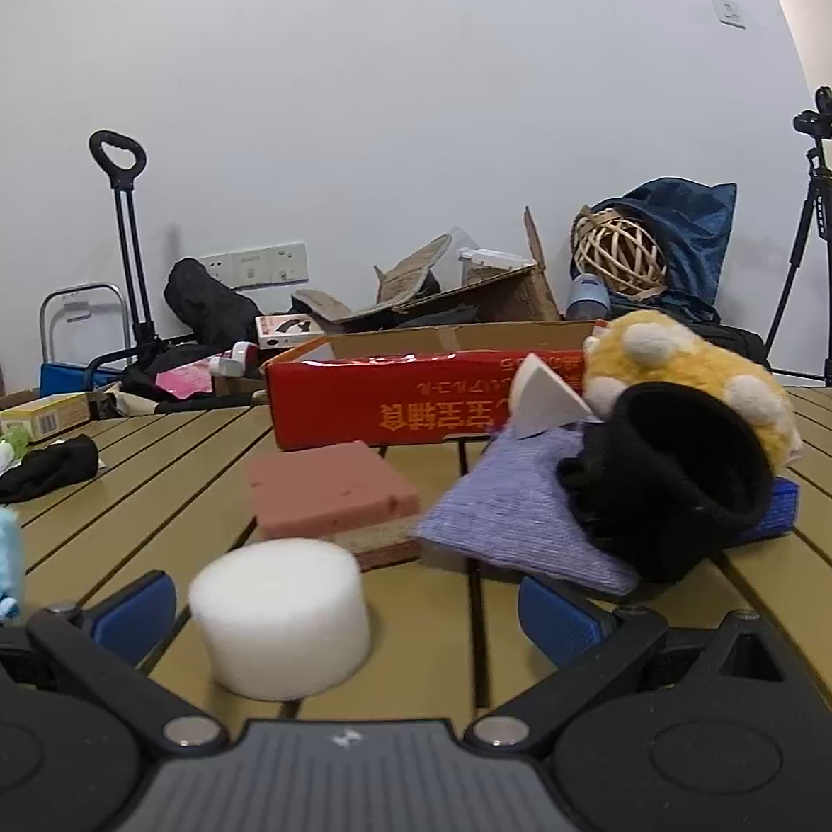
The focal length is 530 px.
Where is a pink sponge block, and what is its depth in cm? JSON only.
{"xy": [330, 498], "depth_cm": 23.1}
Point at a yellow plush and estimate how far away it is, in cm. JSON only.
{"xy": [694, 373], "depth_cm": 17.8}
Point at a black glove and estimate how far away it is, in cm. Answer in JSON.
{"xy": [665, 486], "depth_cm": 13.1}
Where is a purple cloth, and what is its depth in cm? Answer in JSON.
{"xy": [525, 521], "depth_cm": 20.4}
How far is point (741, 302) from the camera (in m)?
0.971
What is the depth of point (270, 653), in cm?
15.0
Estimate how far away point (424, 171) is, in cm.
102.3
